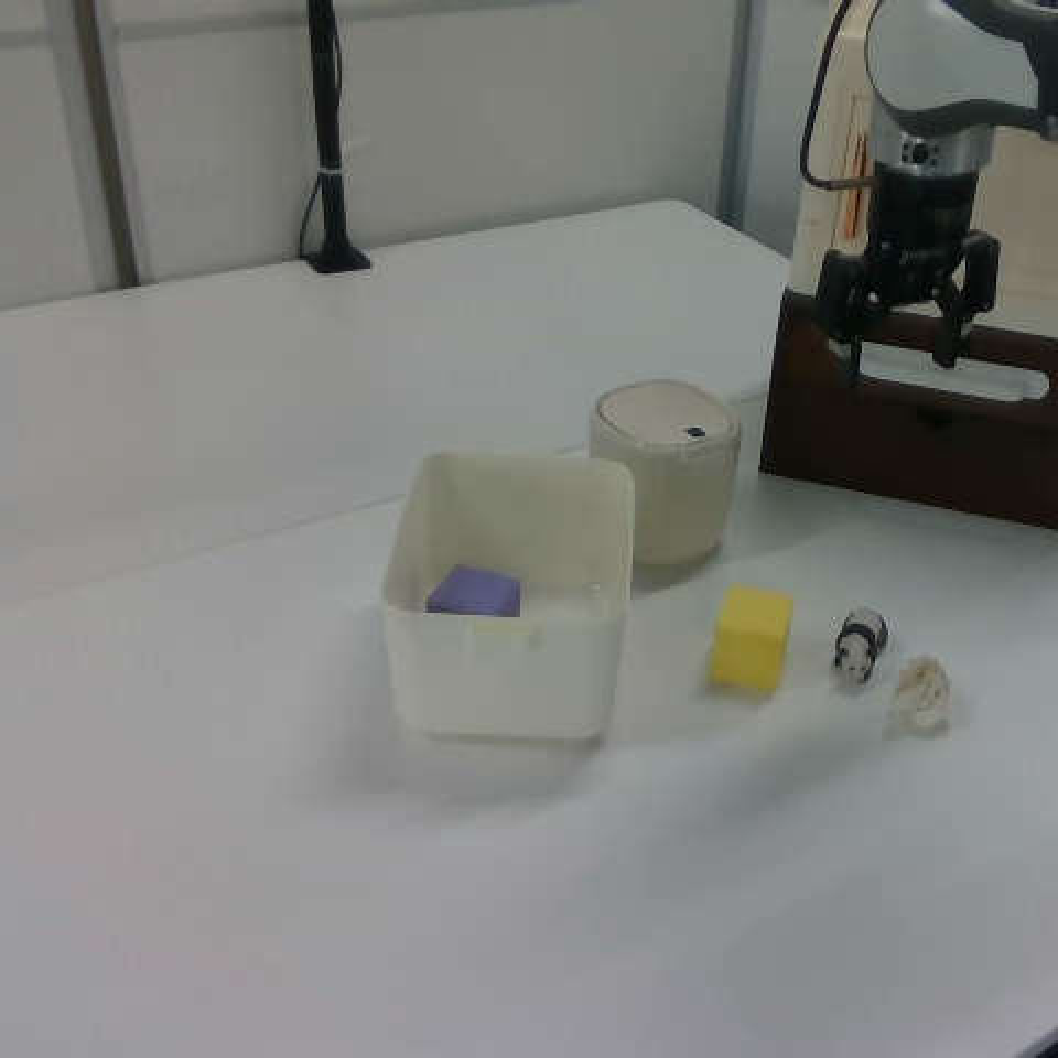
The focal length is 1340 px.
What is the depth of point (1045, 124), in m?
0.725
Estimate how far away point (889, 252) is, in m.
0.964
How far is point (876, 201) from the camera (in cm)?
95.5
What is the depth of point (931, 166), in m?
0.910
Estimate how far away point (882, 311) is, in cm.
98.1
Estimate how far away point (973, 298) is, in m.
1.037
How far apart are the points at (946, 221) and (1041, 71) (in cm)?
22.8
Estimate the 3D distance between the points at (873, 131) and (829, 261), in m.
0.094
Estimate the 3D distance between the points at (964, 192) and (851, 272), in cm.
9.4
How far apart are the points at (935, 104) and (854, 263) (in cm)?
19.5
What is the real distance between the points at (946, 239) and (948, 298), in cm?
6.6
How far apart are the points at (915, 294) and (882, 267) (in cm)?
4.1
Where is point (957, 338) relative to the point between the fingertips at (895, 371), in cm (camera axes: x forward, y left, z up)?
-0.4, -4.7, 2.5
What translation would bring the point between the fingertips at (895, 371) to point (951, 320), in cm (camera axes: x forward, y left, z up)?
-0.3, -4.2, 3.9
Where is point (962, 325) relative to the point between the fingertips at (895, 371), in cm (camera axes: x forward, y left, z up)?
-0.4, -5.0, 3.5
